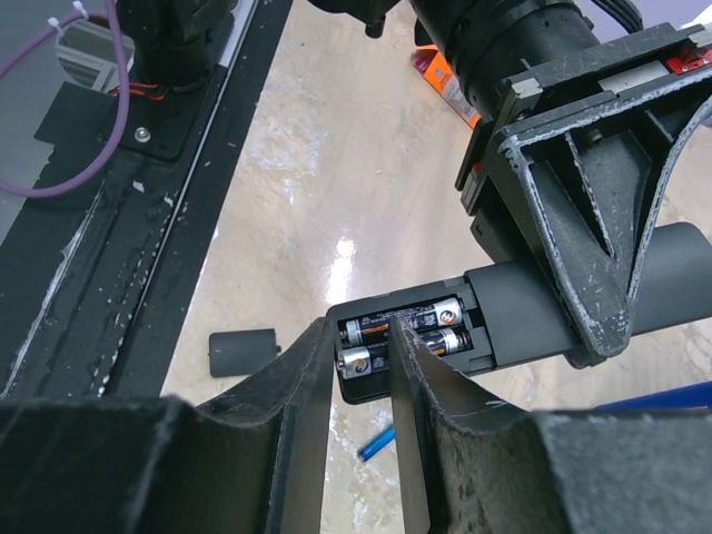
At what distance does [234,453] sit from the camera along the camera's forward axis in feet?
0.157

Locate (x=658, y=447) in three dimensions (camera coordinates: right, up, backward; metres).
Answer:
(0.022, -0.013, -0.032)

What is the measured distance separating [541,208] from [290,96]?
39.6 cm

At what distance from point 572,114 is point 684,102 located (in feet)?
0.172

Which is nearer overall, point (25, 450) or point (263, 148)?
point (25, 450)

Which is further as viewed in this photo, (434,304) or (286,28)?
(286,28)

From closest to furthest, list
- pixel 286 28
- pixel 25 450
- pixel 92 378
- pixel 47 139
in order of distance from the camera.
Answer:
pixel 25 450 < pixel 92 378 < pixel 47 139 < pixel 286 28

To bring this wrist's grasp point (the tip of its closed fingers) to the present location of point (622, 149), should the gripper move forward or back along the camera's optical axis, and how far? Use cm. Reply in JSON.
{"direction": "forward", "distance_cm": 2.0}

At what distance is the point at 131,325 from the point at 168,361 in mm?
42

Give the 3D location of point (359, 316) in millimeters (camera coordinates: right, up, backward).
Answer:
(-2, -15, -159)

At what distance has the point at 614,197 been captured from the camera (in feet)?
0.535

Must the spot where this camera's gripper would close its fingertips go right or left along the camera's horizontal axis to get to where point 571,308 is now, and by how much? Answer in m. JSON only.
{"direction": "right", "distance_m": 0.073}

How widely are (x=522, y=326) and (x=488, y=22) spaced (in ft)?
0.434

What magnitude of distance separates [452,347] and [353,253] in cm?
29.3

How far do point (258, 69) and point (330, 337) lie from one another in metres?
0.435

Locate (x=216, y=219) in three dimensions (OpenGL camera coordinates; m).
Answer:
(-0.140, 0.051, -0.411)

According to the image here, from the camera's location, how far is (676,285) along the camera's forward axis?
15.9 centimetres

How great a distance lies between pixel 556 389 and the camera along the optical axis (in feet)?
1.504

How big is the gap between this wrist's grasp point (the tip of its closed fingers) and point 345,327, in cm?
1.1

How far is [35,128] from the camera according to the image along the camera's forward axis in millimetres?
380

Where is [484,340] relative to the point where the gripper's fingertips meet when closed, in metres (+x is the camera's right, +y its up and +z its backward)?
(0.044, -0.006, -0.005)

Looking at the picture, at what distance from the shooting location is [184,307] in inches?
14.85

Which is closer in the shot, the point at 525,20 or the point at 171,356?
the point at 525,20

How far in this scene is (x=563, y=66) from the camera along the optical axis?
15.8 cm

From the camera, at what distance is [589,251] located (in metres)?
0.156

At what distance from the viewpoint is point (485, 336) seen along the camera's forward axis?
156 mm

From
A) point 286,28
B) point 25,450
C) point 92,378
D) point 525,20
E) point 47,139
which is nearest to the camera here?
point 25,450
